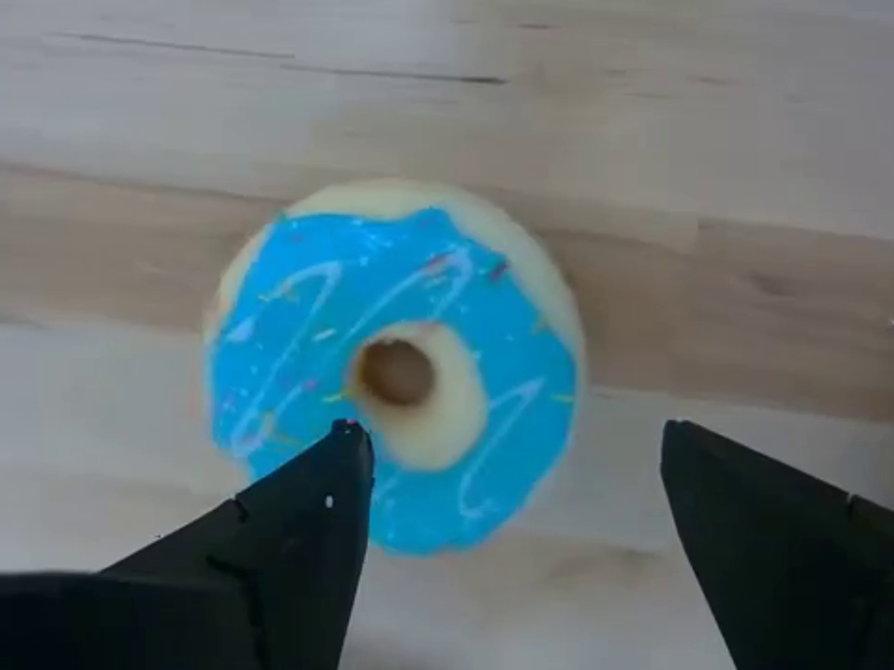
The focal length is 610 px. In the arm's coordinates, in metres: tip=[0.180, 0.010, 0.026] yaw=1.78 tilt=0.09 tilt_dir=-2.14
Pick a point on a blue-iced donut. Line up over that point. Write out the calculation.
Blue-iced donut: pixel (400, 389)
Going straight down, the gripper lands at: (518, 414)
Offset right in the picture ~ -0.026 m
Offset up in the picture ~ -0.001 m
Picture right, in the arm's axes = (cos(yaw), sin(yaw)) = (cos(1.78), sin(1.78)) = (-0.208, 0.978)
Picture up, in the arm's axes = (-sin(yaw), cos(yaw)) = (-0.978, -0.208)
Move = offset right * picture right + offset up * picture up = -0.026 * (-0.208, 0.978) + (-0.001) * (-0.978, -0.208) = (0.006, -0.025) m
Target = tip + move = (0.180, 0.010) + (0.006, -0.025) = (0.186, -0.015) m
Distance to move = sqrt(0.006**2 + (-0.025)**2) = 0.026 m
Lined up to begin with (within 0.02 m)? 0.026 >= 0.02, so no
